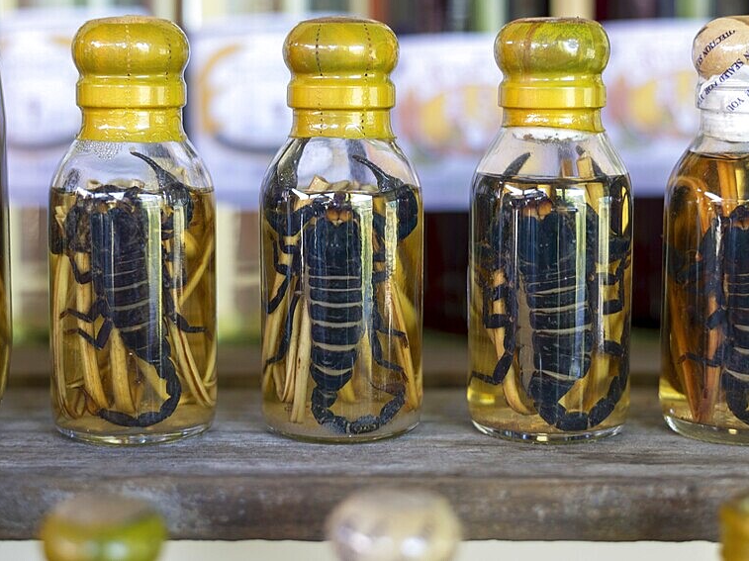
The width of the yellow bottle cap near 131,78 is 41 mm.
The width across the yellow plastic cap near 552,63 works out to 36 mm.
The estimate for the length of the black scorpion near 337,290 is 92 mm.
